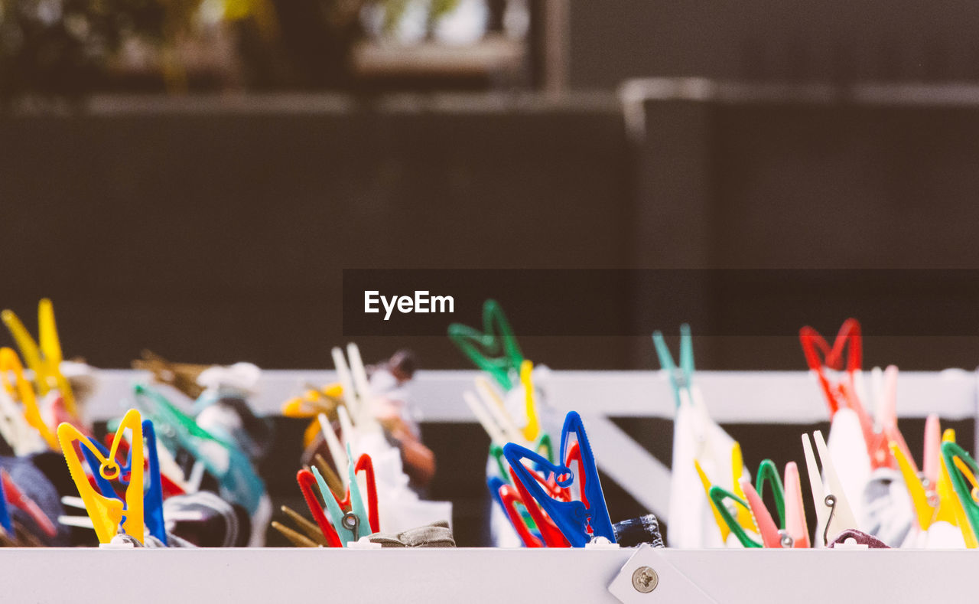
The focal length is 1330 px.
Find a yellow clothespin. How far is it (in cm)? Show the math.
Pixel: (108, 471)
Endpoints: (74, 426), (140, 542)
Apparent size = sqrt((140 - 74)^2 + (542 - 426)^2) = 133 px
Physical size: about 5.6 cm
Distance from the camera = focal length * physical size / apparent size = 1330 * 5.6 / 133 = 56.0 cm
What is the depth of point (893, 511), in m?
0.645
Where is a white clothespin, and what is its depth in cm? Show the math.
Pixel: (826, 491)
Endpoints: (813, 432), (837, 533)
Apparent size = sqrt((837 - 813)^2 + (533 - 432)^2) = 104 px
Physical size: about 4.5 cm
Distance from the camera = focal length * physical size / apparent size = 1330 * 4.5 / 104 = 57.5 cm
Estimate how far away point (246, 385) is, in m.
0.855
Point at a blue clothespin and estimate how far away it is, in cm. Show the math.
Pixel: (564, 478)
Endpoints: (514, 442), (612, 542)
Apparent size = sqrt((612 - 514)^2 + (542 - 442)^2) = 140 px
Physical size: about 5.9 cm
Distance from the camera = focal length * physical size / apparent size = 1330 * 5.9 / 140 = 56.1 cm
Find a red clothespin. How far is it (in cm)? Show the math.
Pixel: (539, 516)
Endpoints: (510, 468), (560, 546)
Apparent size = sqrt((560 - 510)^2 + (546 - 468)^2) = 93 px
Physical size: about 4.0 cm
Distance from the camera = focal length * physical size / apparent size = 1330 * 4.0 / 93 = 57.2 cm
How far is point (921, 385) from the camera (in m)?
0.867
